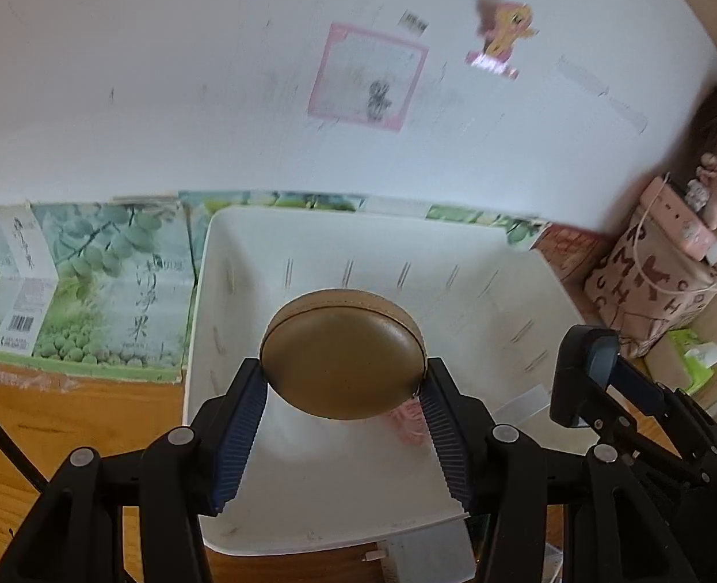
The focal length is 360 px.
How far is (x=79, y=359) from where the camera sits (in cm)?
22.9

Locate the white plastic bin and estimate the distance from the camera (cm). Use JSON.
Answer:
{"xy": [483, 294], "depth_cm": 39.8}

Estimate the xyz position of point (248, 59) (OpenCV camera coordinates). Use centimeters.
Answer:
(-7.0, -15.1, 18.7)

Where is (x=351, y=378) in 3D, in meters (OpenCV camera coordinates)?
(-0.002, 0.027, 0.107)

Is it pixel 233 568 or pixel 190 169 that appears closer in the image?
pixel 233 568

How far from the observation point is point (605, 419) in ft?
0.437

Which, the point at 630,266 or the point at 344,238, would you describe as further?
the point at 630,266

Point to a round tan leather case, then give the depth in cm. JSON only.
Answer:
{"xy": [342, 352], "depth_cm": 10.3}

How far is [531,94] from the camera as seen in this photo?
0.241 meters

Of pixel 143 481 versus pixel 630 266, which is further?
pixel 630 266

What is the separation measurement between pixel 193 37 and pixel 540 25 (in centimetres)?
25.8

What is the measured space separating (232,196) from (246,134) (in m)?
0.054

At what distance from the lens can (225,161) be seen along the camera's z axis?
239mm

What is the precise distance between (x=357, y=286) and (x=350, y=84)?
20.0 centimetres

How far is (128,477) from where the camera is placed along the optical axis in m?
0.060

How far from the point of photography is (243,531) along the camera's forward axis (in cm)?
18.5

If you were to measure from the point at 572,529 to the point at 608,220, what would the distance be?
46.7 cm

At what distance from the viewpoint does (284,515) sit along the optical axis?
0.202 metres

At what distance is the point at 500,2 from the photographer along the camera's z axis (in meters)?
0.179
